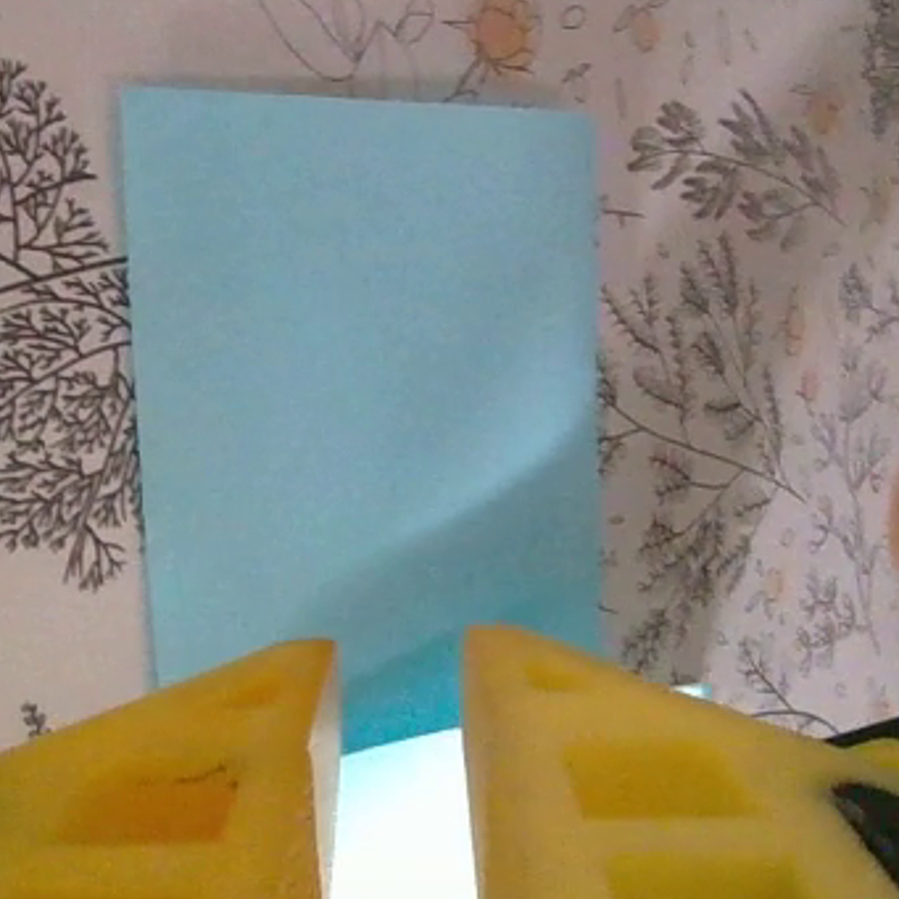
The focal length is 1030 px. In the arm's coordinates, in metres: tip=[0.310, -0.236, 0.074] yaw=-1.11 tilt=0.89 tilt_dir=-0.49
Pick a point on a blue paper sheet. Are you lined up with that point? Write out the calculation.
Blue paper sheet: pixel (365, 275)
Where the gripper would land if it went straight down: (85, 574)
Offset right in the picture ≈ 0.050 m
Offset up in the picture ≈ 0.041 m
Picture right, in the arm's axes = (cos(yaw), sin(yaw)) = (cos(-1.11), sin(-1.11)) = (0.445, -0.896)
Picture up, in the arm's axes = (-sin(yaw), cos(yaw)) = (0.896, 0.445)
Move = offset right × picture right + offset up × picture up = 0.050 × (0.445, -0.896) + 0.041 × (0.896, 0.445) = (0.059, -0.027) m
Target = tip + move = (0.310, -0.236) + (0.059, -0.027) = (0.369, -0.263) m
Length of the move = √(0.059² + (-0.027)²) = 0.065 m
Lined up (within 0.02 m)? 0.065 ≥ 0.02, so no
